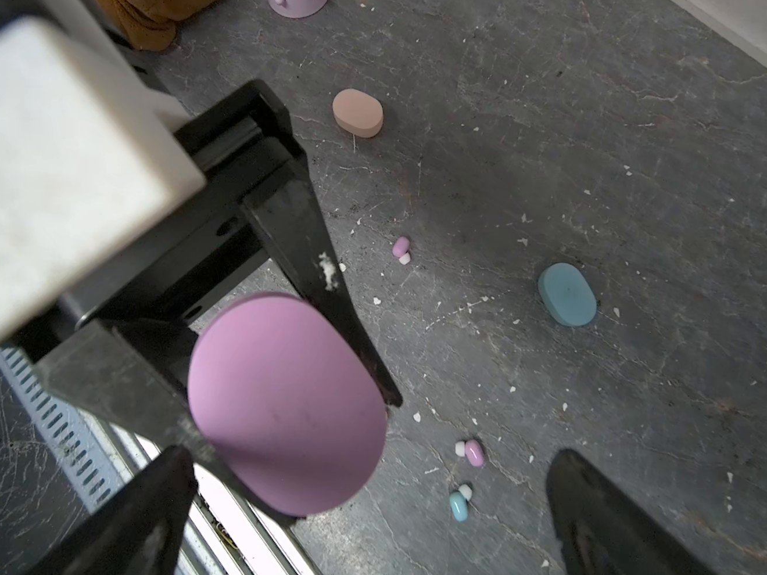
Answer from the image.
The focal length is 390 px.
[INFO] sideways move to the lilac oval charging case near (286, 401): 0.021 meters to the left
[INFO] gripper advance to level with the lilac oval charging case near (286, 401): 0.012 meters
